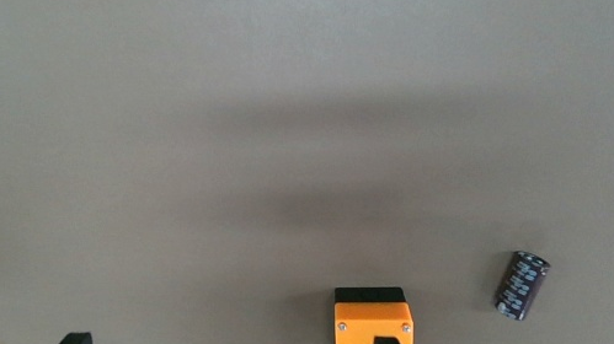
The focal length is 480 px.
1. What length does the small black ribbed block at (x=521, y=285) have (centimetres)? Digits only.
6.6
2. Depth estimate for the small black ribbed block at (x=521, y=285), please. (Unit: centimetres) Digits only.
45.4
